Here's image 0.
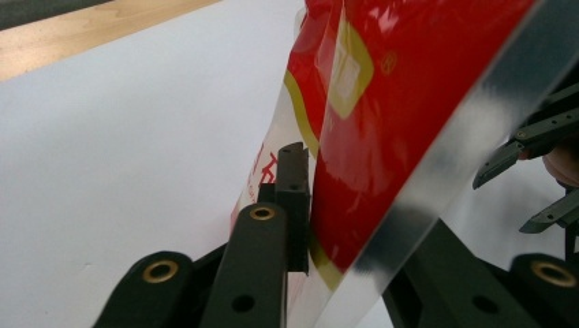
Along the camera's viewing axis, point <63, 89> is 25 centimeters out.
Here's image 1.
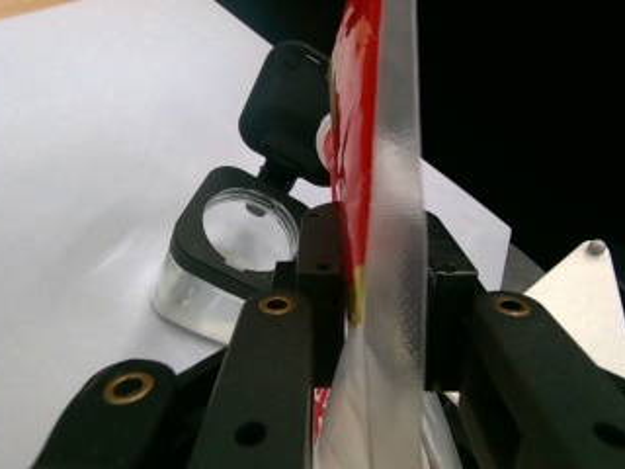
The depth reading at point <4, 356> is 23 centimeters.
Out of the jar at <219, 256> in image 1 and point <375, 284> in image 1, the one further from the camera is the jar at <219, 256> in image 1.
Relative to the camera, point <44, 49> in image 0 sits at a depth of 29 centimeters.
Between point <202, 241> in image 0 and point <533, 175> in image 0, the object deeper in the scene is point <533, 175> in image 0.
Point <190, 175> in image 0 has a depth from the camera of 24 centimeters.
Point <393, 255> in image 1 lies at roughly 7 centimeters from the camera.
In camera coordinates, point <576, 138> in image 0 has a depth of 23 centimeters.
